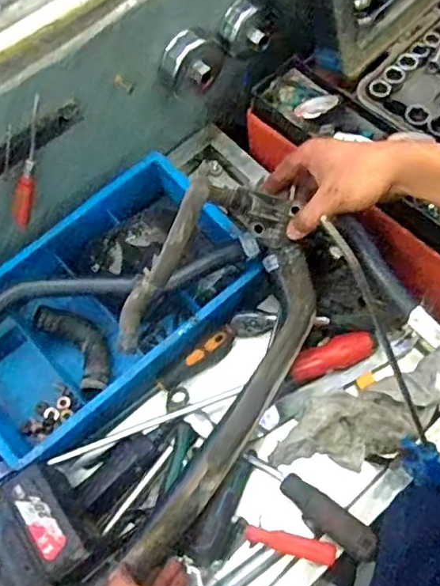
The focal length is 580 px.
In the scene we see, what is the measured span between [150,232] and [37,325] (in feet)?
0.579

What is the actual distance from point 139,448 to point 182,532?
113mm

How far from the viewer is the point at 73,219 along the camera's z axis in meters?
0.702

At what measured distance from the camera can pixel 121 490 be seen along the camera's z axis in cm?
63.6

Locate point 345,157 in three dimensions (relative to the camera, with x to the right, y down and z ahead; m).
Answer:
(0.119, -0.127, 0.553)

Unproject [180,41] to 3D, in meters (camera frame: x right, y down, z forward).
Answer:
(-0.043, -0.271, 0.639)

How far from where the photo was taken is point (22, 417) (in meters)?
0.689

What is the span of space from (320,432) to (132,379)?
215 mm

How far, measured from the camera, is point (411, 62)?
732 millimetres

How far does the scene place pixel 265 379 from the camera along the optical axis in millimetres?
603

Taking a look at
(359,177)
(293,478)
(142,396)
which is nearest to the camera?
(359,177)

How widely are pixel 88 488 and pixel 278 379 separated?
0.779ft

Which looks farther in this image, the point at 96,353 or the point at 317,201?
the point at 96,353

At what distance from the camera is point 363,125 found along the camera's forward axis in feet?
2.337

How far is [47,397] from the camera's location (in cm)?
69.6

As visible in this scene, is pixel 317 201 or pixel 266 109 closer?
pixel 317 201

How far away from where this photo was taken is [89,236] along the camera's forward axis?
0.715m

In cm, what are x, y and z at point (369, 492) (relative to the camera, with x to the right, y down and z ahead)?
(15.5, 20.7, 59.2)

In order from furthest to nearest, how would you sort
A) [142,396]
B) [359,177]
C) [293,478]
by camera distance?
[142,396] → [293,478] → [359,177]

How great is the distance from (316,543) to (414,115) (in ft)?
1.667

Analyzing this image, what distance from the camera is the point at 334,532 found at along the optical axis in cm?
57.2

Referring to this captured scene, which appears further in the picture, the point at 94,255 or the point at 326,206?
the point at 94,255

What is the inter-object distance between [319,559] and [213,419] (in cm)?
18.9
